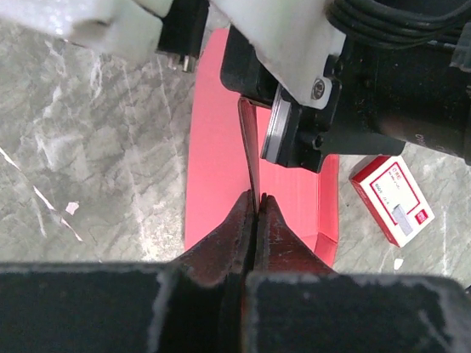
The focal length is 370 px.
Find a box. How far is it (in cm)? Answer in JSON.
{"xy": [386, 185], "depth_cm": 26.5}
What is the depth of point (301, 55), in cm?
9.3
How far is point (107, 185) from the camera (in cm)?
21.9
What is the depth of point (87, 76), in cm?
20.4
